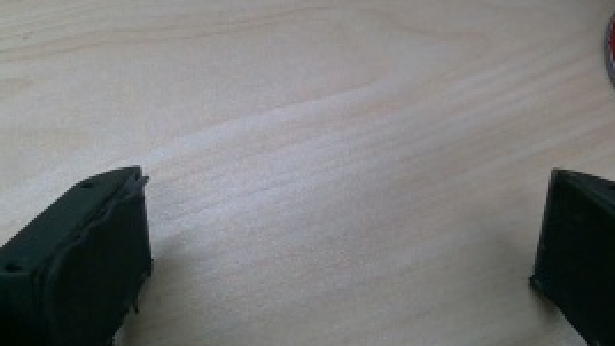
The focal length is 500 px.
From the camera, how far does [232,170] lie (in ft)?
0.375

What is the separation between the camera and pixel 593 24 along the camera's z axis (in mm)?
137

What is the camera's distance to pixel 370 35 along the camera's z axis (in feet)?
0.440

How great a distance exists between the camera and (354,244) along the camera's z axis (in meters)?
0.106

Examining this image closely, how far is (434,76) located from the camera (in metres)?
0.128

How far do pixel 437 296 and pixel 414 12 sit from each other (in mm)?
79

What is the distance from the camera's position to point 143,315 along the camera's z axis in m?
0.099

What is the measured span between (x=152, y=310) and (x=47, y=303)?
42mm

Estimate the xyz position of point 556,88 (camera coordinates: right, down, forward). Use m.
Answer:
(0.063, -0.022, 0.126)

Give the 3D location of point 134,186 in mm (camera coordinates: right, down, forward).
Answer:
(-29, 2, 83)

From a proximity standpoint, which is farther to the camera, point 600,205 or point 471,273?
point 471,273

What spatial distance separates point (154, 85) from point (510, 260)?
0.093 meters

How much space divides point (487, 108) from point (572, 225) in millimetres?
48

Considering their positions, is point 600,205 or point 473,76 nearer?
point 600,205

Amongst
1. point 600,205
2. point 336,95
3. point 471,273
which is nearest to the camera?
point 600,205

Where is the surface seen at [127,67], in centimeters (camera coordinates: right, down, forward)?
(-4.7, -2.7, 12.8)

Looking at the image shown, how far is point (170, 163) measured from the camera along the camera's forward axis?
0.378ft

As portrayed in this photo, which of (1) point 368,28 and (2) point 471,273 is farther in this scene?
(1) point 368,28

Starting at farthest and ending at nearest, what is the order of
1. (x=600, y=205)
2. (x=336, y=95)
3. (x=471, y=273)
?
(x=336, y=95), (x=471, y=273), (x=600, y=205)

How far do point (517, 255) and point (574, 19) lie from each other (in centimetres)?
7.4

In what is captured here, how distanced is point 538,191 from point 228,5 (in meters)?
0.094

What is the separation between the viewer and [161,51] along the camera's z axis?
0.131 meters

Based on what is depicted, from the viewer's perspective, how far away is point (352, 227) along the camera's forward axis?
0.354 ft
